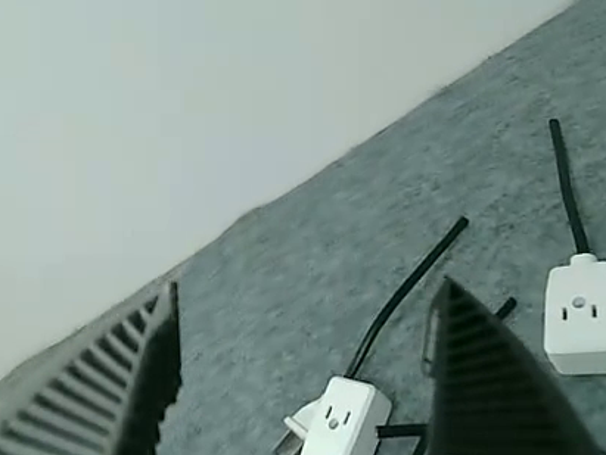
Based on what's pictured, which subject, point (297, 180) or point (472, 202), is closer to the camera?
point (472, 202)

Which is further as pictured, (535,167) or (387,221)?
(387,221)

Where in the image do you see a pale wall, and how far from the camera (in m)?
(149, 22), 0.468 m

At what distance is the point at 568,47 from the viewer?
1.558 ft

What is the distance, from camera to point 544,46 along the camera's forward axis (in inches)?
19.40

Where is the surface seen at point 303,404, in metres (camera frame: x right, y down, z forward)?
(0.000, 0.100, 0.387)

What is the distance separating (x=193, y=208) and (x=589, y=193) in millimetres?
308

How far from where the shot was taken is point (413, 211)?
0.45m

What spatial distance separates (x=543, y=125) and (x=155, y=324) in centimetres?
37.8

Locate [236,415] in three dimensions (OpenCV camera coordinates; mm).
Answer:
(-41, 114, 410)

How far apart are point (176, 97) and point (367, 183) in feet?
0.53

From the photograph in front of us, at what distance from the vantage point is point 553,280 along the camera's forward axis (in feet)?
1.06

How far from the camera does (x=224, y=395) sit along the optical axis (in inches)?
16.90

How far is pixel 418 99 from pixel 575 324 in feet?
0.91

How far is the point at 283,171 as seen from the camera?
1.816 feet

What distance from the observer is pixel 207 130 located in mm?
522

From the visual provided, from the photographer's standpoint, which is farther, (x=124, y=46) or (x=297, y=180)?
(x=297, y=180)

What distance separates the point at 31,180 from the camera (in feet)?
1.70
